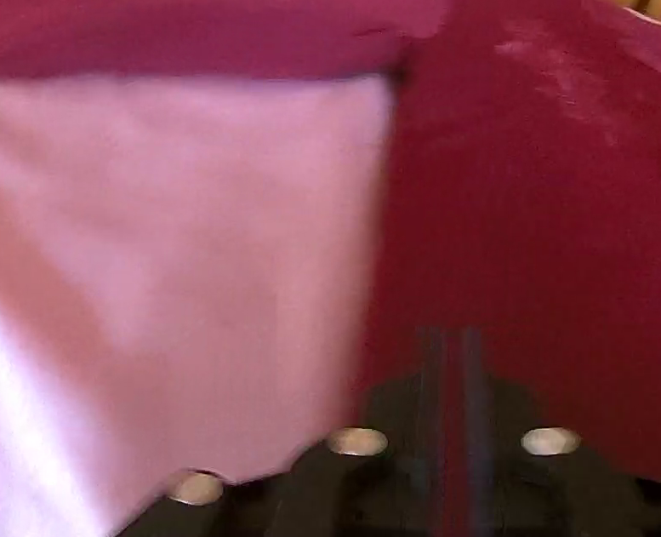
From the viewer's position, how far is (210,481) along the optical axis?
7.6 cm

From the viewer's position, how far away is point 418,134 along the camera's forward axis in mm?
248

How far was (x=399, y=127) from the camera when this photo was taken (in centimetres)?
25.2

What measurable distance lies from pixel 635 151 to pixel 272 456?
9.99 inches

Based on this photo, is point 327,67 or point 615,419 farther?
point 327,67

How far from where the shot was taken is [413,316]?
0.196 metres

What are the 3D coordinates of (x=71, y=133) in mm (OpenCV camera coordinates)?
(-133, -61, 233)

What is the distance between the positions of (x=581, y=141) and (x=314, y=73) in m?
0.153

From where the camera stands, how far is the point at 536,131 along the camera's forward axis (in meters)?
0.258

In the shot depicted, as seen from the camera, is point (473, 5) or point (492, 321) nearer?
point (492, 321)

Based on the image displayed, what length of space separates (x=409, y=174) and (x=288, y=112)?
0.240 ft

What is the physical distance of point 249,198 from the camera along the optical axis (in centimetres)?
22.7

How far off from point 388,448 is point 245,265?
0.451 ft

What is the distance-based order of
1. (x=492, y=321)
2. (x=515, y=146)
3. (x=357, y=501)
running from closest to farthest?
(x=357, y=501)
(x=492, y=321)
(x=515, y=146)

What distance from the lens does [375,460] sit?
7.8cm

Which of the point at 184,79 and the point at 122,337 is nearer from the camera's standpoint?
the point at 122,337

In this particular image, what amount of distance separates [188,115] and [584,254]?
205 millimetres

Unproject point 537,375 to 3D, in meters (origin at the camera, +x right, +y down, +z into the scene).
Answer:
(0.077, 0.043, 0.187)

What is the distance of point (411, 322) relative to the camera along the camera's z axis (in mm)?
195

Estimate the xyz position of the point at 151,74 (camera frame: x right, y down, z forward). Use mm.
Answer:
(-102, -100, 260)

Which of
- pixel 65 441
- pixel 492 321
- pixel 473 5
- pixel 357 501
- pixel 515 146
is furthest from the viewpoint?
pixel 473 5

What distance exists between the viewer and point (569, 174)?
0.246 metres

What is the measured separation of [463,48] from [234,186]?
16.4 centimetres
